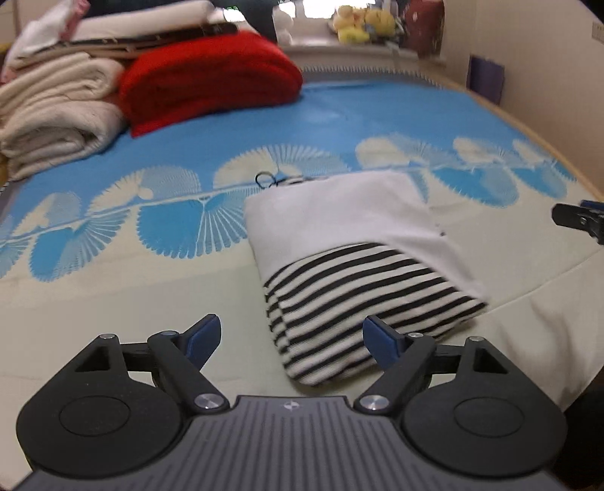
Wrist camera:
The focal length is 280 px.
[request] Tell which is farther away: the point at column 476, row 186 or the point at column 171, row 314.
[reply] point at column 476, row 186
[request] Tell which is farther away: the point at column 209, row 23 or the point at column 412, row 306.
[reply] point at column 209, row 23
[request] Tell which is farther away: the point at column 524, row 363 or the point at column 82, row 265.
[reply] point at column 82, row 265
[request] distance the point at column 412, row 306 and the point at column 82, row 265
Give it in centimetres. Just the number.
[reply] 47.6
[request] Tell me the distance between the camera and the point at column 129, row 311. Give it in centimetres. Just the number.
[reply] 31.4
